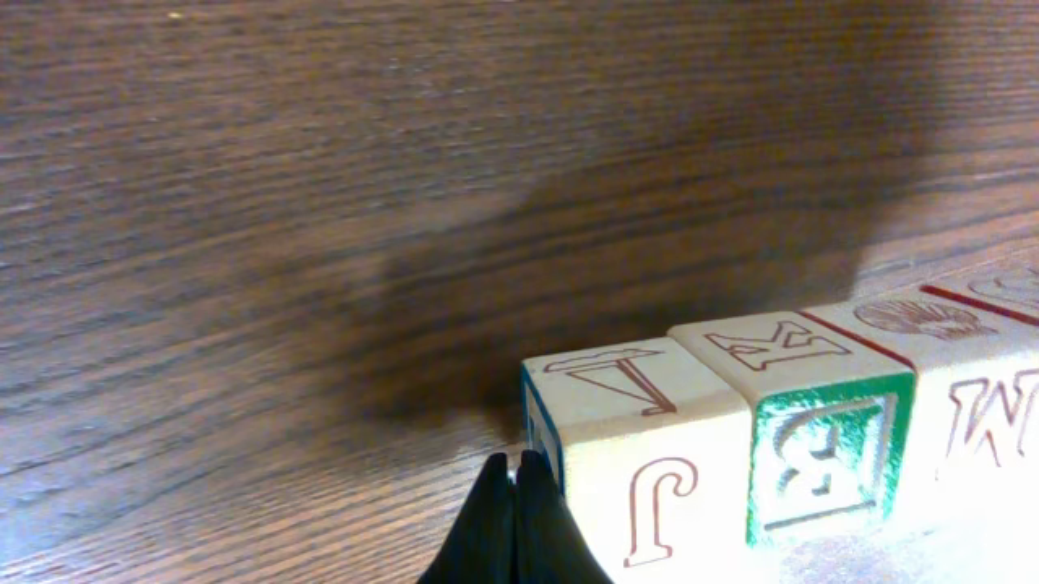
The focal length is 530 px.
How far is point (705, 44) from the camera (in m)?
0.104
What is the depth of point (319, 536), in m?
0.096
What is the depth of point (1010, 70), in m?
0.145
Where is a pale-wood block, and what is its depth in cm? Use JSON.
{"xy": [968, 347], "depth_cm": 9.2}
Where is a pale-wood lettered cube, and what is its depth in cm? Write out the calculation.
Location: (637, 416)
Edge pixels: (553, 472), (749, 451)
Apparent size = sqrt((749 - 553)^2 + (472 - 451)^2) = 197 px
True size ≈ 3.1 cm
Distance from the camera = focal length * true size / apparent size = 530 * 3.1 / 197 = 8.3 cm
